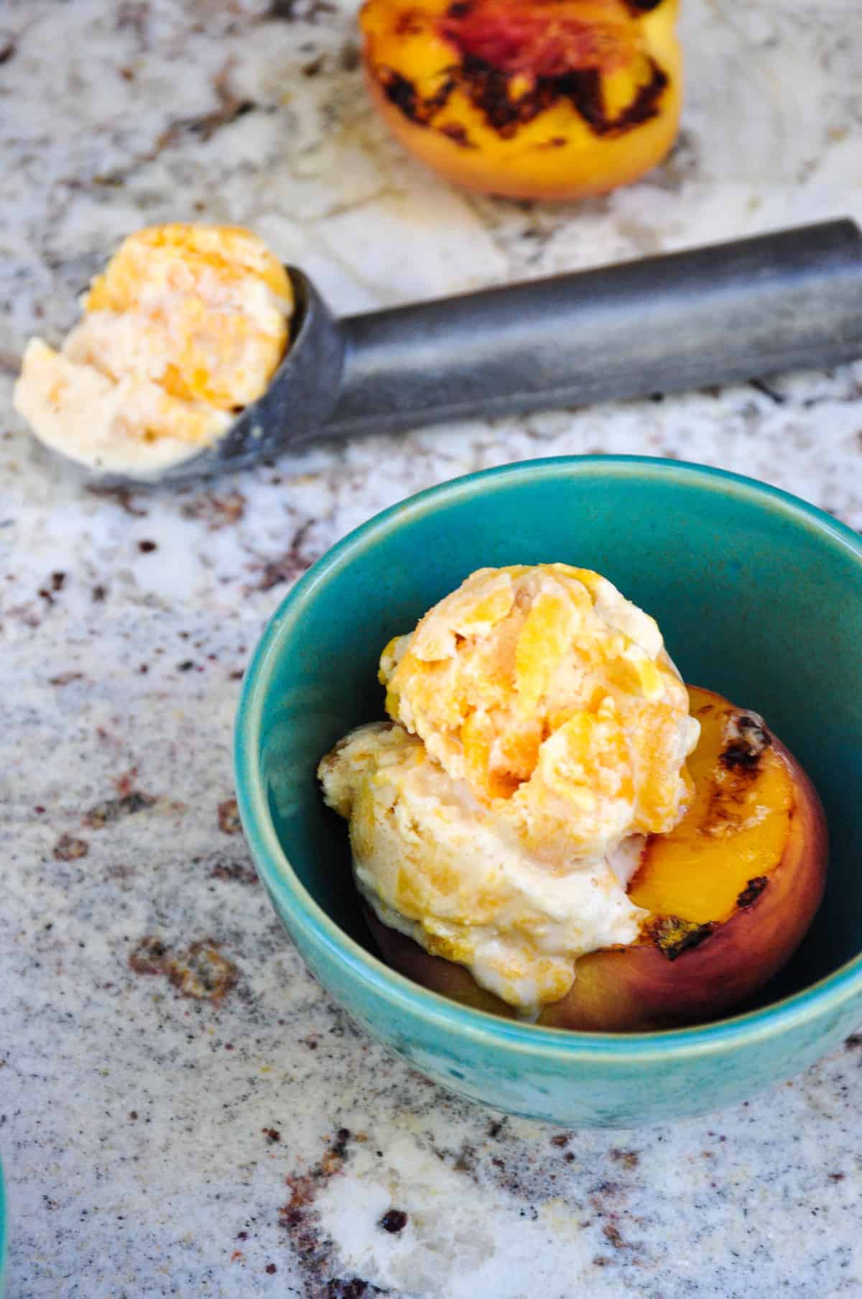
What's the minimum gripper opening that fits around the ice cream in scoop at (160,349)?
1.7 inches
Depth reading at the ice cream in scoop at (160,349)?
18.1 inches
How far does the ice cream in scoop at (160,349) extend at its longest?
2.4 inches
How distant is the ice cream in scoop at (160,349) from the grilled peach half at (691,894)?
7.3 inches
